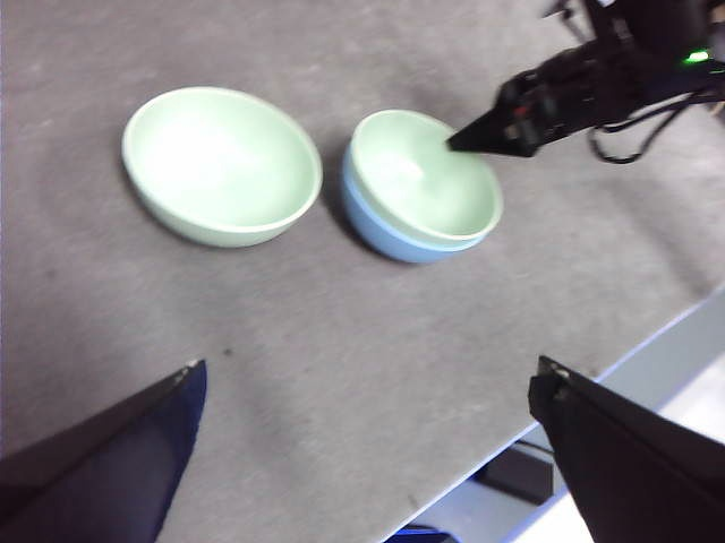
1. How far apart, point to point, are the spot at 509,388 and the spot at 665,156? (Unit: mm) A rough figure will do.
516 millimeters
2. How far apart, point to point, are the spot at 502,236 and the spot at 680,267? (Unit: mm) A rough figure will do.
249 millimeters
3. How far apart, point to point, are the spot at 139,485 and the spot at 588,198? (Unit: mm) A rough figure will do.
613 millimeters
